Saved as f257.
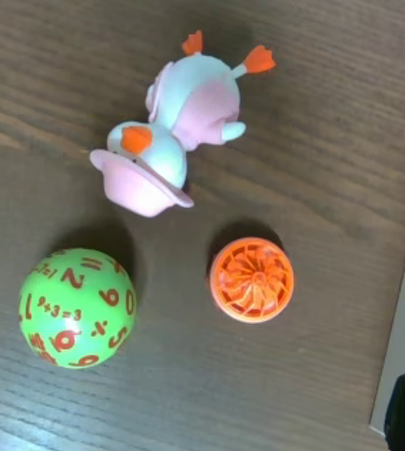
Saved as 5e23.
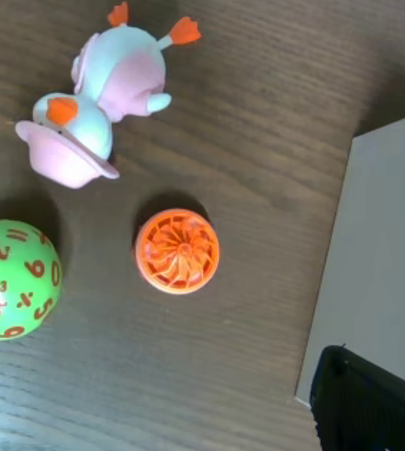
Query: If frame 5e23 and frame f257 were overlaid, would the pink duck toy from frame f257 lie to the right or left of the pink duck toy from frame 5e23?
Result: right
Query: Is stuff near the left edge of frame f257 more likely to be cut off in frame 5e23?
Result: yes
